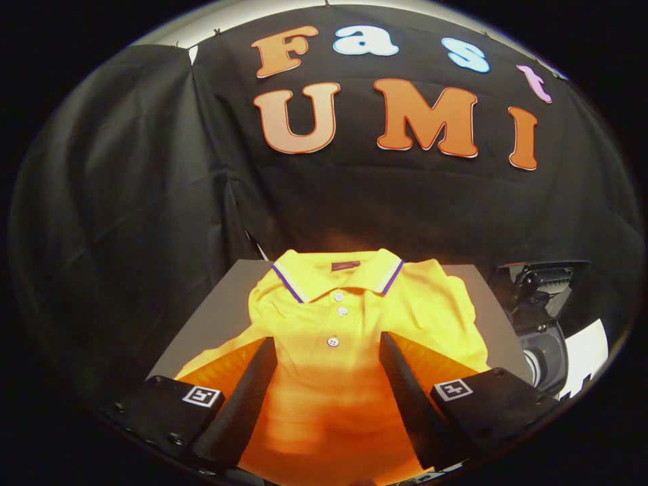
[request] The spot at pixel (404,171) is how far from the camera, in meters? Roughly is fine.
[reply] 0.70 meters
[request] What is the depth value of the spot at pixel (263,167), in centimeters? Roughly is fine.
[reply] 78 centimeters
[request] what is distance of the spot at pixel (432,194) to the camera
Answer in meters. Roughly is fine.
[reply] 0.72 meters
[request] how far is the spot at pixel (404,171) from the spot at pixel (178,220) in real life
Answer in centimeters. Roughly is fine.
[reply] 83 centimeters
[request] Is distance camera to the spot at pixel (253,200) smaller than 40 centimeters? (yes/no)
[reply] no
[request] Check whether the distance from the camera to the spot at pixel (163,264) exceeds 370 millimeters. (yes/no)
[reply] yes
